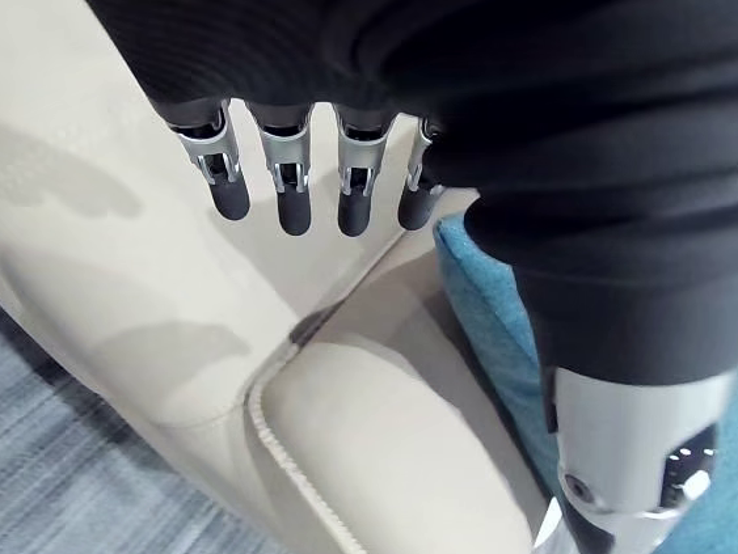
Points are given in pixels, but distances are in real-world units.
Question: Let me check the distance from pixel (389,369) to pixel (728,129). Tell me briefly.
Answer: Going straight from pixel (389,369) to pixel (728,129) covers 22.8 cm.

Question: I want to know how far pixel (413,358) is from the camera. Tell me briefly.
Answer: The range from the camera to pixel (413,358) is 25.9 cm.

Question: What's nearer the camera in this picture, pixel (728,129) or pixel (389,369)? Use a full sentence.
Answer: Of pixel (728,129) and pixel (389,369), the one in front from the camera's view is pixel (728,129).

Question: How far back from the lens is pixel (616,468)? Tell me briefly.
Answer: Pixel (616,468) is at a depth of 7.4 cm.

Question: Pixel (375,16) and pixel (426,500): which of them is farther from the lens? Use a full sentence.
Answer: Between pixel (426,500) and pixel (375,16), the one that lies farther from the camera is pixel (426,500).

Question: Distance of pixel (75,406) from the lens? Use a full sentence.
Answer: The estimated depth of pixel (75,406) from the camera is 51.1 cm.

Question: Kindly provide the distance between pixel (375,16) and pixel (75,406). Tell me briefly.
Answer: The straight-line distance between pixel (375,16) and pixel (75,406) is 62.9 cm.

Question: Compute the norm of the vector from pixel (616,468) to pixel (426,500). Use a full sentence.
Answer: The segment joining pixel (616,468) and pixel (426,500) has a length of 18.5 cm.

